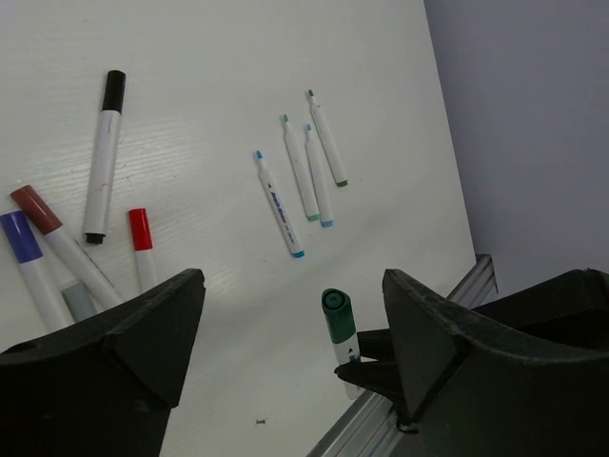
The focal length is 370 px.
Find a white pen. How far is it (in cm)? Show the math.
Pixel: (292, 242)
Edges: (256, 155), (300, 257)
Span in pixels = sqrt((300 - 256)^2 + (257 - 155)^2) = 111 px
Actual span: about 10.9 cm
Depth = focal length * actual span / span in pixels = 370 * 10.9 / 111 = 36.3 cm
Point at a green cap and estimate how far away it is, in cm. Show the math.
Pixel: (335, 300)
Edges: (325, 318), (351, 311)
Span in pixels = sqrt((351 - 325)^2 + (318 - 311)^2) = 27 px
Actual span: about 1.2 cm
Depth = focal length * actual span / span in pixels = 370 * 1.2 / 27 = 16.4 cm
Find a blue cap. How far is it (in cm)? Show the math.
Pixel: (13, 223)
Edges: (9, 213), (31, 260)
Span in pixels = sqrt((31 - 9)^2 + (260 - 213)^2) = 52 px
Actual span: about 3.0 cm
Depth = focal length * actual span / span in pixels = 370 * 3.0 / 52 = 21.3 cm
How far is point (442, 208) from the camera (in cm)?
61.3
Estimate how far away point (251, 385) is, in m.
0.335
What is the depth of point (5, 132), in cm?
22.0
